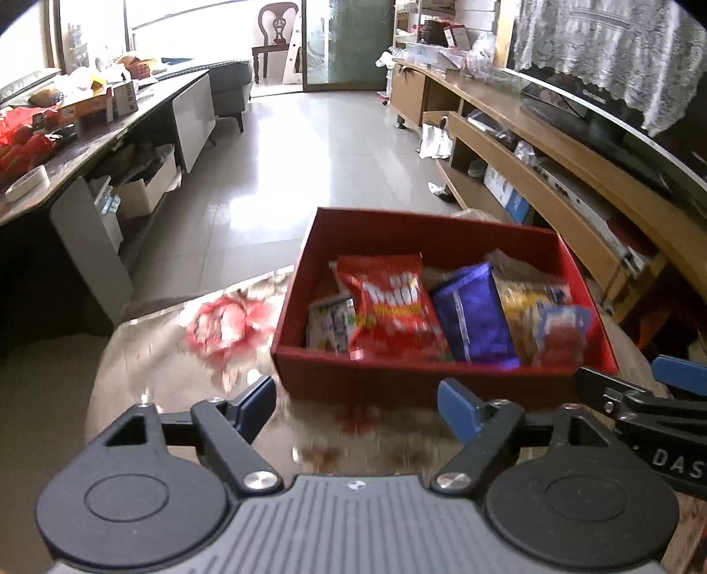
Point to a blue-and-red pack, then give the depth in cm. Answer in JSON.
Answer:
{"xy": [561, 331], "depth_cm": 23.8}

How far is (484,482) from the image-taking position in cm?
6.1

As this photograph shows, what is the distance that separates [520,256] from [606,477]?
331mm

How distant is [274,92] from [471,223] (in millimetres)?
2506

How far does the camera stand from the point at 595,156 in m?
0.458

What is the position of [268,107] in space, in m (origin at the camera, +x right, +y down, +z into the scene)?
(-0.576, -1.312, 1.823)

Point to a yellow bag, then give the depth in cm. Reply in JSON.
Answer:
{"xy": [517, 309], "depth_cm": 25.3}

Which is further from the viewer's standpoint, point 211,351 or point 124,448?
point 211,351

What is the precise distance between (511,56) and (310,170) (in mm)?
814

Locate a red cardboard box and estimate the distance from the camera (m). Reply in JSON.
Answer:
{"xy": [424, 230], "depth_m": 0.334}

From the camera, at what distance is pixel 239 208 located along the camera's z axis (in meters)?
0.952

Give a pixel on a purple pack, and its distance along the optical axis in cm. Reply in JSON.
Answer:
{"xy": [472, 313], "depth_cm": 26.1}

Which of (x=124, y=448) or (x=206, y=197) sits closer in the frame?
(x=124, y=448)

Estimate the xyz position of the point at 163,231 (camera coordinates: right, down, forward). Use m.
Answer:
(-0.587, -0.230, 0.864)

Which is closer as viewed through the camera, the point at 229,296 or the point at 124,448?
the point at 124,448

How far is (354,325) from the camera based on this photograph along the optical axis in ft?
0.883

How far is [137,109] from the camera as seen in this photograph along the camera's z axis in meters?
0.578

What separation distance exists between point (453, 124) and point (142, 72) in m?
1.548

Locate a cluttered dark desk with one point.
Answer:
[88, 131]

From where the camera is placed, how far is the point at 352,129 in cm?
148.6

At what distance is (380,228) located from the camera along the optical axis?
0.337m

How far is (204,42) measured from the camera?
7.282 ft

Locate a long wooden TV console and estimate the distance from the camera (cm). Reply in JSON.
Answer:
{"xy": [553, 146], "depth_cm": 44.0}
